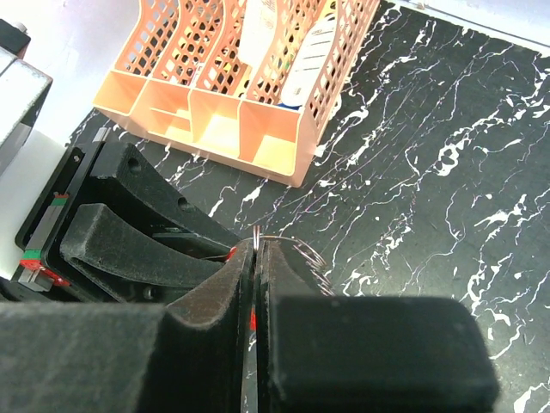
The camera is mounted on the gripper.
Q1. Where along the depth axis is pixel column 138, row 157, counting from the camera? Answer in a sentence.
A1. It's about 15.1cm away.

Q2. Which of these is closer to the viewer: pixel column 111, row 69 or pixel column 249, row 391? Answer in a sentence.
A2. Pixel column 249, row 391 is closest.

Q3. Pixel column 428, row 144 or pixel column 391, row 33, farther from camera? Answer in a sentence.
A3. Pixel column 391, row 33 sits farther back.

Q4. Report the depth value at pixel column 468, row 41. Tell me briefly.
A4. 44.8cm, roughly.

Q5. What is the Euclidean distance between pixel column 391, row 33 and pixel column 468, row 41? Answer in a sentence.
A5. My estimate is 10.3cm.

Q6. Please determine how far apart pixel column 111, row 69 and pixel column 428, row 144 are. Tell me briefly.
A6. About 46.5cm.

Q7. So how far away from us is pixel column 467, row 184 in this picture? Tell me briefly.
A7. 39.5cm or so.

